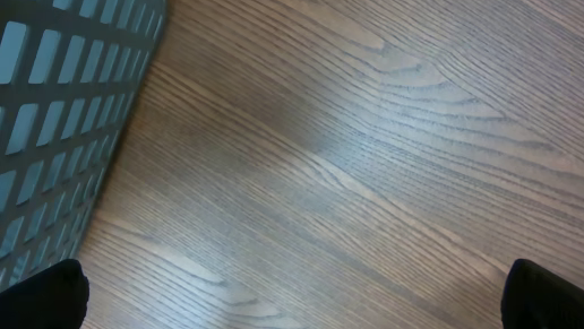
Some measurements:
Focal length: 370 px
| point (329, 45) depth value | 33.8 cm. |
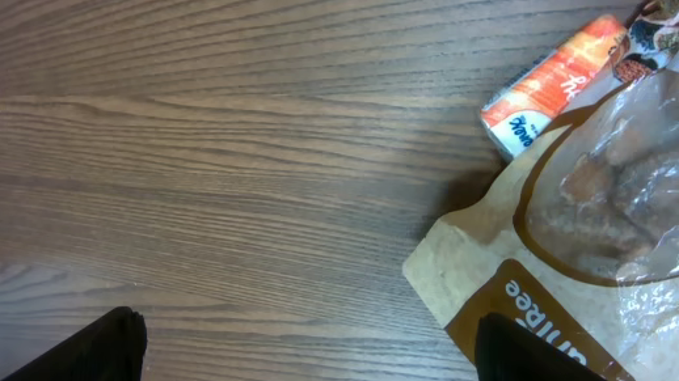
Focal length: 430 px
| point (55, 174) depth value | 36.5 cm. |
